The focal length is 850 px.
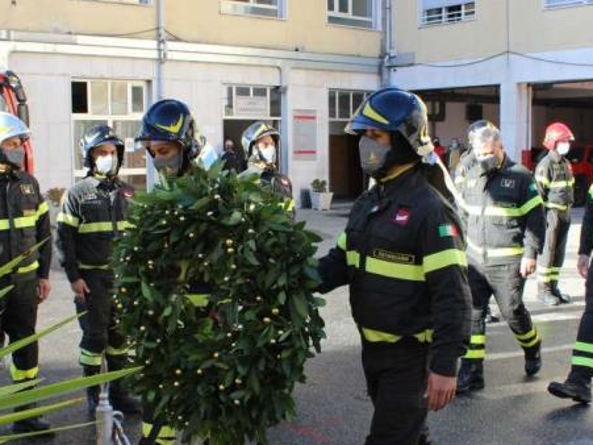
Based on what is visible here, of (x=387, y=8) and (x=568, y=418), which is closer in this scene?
(x=568, y=418)

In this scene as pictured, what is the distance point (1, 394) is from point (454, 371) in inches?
74.3

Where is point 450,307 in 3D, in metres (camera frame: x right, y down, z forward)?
(0.63, 0.35, 3.49)

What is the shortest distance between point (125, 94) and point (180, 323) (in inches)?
645

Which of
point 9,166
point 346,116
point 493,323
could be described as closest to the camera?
point 9,166

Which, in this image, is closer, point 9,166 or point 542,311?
point 9,166

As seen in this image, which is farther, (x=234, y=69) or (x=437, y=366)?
(x=234, y=69)

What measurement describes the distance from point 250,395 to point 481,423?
2548 millimetres

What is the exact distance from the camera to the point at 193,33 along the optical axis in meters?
20.4

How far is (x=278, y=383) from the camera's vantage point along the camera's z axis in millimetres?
3700

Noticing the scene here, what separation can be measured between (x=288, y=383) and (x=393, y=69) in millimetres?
21394

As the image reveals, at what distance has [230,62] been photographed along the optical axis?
21.0 m

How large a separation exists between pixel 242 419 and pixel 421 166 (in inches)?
53.8

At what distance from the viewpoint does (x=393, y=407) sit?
3.55 meters

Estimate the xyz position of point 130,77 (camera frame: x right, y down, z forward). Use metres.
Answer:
(-3.73, -3.28, 19.37)

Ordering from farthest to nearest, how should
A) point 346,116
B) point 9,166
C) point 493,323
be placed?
point 346,116, point 493,323, point 9,166

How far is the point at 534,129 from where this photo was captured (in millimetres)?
29874

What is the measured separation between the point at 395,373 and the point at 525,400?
2.85 m

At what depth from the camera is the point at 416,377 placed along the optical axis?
3.61 m

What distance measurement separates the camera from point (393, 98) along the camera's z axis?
3745mm

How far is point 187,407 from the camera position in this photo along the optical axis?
12.3 feet

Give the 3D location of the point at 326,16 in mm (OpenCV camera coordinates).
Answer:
(820, -5555, 23074)

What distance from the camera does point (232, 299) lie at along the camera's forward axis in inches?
144
